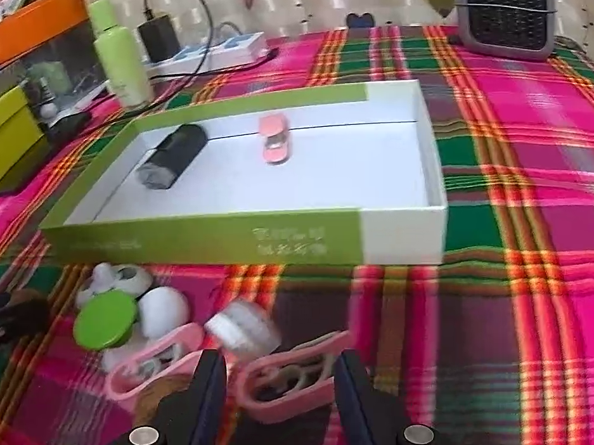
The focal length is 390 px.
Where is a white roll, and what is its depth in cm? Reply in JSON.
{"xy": [243, 323], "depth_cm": 15.1}
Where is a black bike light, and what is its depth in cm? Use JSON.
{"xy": [170, 153], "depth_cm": 28.3}
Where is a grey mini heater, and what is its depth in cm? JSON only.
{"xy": [508, 0], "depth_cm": 28.9}
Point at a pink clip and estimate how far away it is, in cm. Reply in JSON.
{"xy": [274, 140], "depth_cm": 26.2}
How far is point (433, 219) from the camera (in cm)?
15.6
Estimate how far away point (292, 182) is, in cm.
24.7
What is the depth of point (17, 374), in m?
0.189
